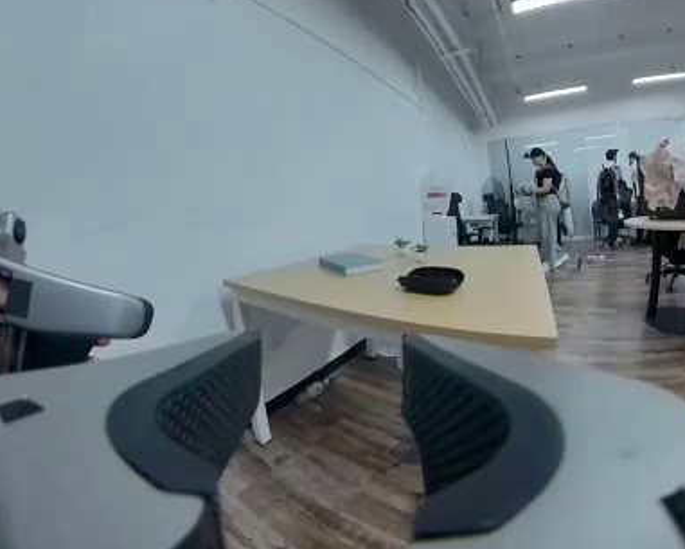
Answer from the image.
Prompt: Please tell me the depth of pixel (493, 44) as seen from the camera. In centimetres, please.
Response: Maybe 327.0 cm.

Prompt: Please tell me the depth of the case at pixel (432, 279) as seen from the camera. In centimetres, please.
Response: Maybe 69.8 cm.

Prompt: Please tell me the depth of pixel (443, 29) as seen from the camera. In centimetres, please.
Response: Maybe 204.2 cm.

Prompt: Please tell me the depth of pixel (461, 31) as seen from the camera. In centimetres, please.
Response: Maybe 248.8 cm.

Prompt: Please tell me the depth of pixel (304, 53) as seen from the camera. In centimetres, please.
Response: Maybe 127.1 cm.

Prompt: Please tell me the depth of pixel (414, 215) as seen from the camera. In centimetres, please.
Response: Maybe 263.2 cm.

